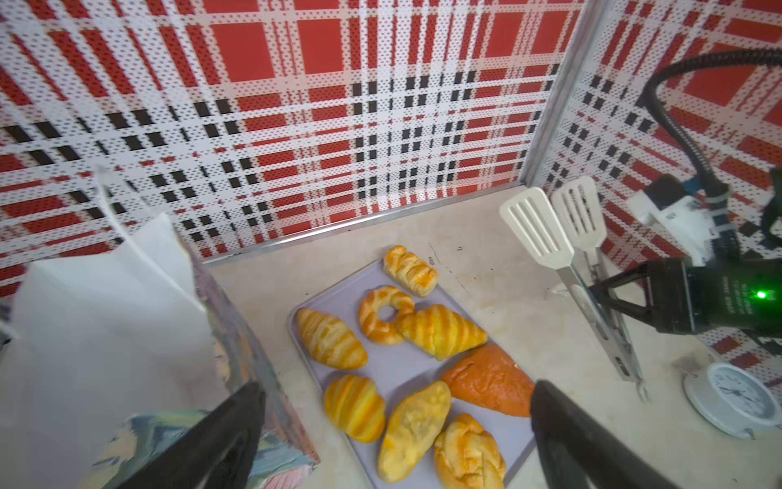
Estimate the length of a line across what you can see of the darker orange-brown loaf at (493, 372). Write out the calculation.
Physical size ≈ 8.4 cm
Opposite edges: (482, 406), (501, 349)
Apparent size = √((501 - 482)² + (406 - 349)²) = 60 px
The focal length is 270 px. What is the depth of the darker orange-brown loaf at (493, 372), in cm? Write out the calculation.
Depth = focal length × physical size / apparent size = 270 × 8.4 / 60 = 37.8 cm
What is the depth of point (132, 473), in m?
0.163
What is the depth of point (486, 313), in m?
0.511
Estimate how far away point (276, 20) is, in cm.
39.9
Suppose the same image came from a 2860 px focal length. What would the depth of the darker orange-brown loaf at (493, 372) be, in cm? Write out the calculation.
Depth = focal length × physical size / apparent size = 2860 × 8.4 / 60 = 400.4 cm
